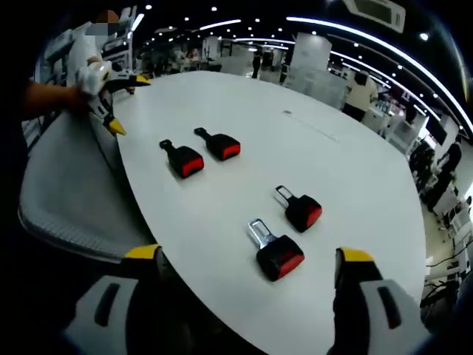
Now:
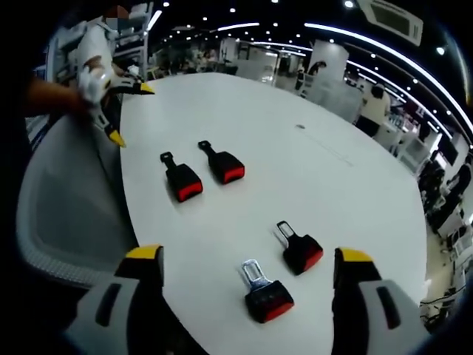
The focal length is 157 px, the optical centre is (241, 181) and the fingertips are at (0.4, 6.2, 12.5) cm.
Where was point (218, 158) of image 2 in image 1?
[214, 140]
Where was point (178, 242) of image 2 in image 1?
[184, 213]
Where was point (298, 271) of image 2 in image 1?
[302, 229]
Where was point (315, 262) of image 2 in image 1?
[317, 219]
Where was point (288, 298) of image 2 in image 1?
[298, 250]
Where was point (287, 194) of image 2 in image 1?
[281, 165]
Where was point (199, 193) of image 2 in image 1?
[200, 169]
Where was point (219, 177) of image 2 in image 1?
[218, 155]
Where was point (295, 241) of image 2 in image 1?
[294, 202]
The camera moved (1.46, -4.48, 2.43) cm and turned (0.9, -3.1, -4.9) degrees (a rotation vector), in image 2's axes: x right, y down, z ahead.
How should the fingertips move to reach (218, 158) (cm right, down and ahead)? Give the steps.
Match in image 1: (214, 140)
Lens distortion: too large to triangulate
Estimated depth ~ 30.8 cm
Right of the camera = (x - centre x) * depth / focal length = (218 - 241) * 30.8 / 157 = -4.5 cm
Down from the camera = (y - centre y) * depth / focal length = (158 - 181) * 30.8 / 157 = -4.5 cm
Offset = (right, down, depth) - fingertips = (-4.5, -4.5, 30.8) - (0.4, 6.2, 12.5) = (-4.9, -10.7, 18.3) cm
Between the fingers? no
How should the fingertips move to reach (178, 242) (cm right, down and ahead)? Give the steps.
Match in image 1: (184, 213)
Lens distortion: too large to triangulate
Estimated depth ~ 20.3 cm
Right of the camera ~ -9.2 cm
Down from the camera ~ 9.0 cm
Offset = (right, down, depth) - fingertips = (-9.2, 9.0, 20.3) - (0.4, 6.2, 12.5) = (-9.6, 2.8, 7.8) cm
Between the fingers? no
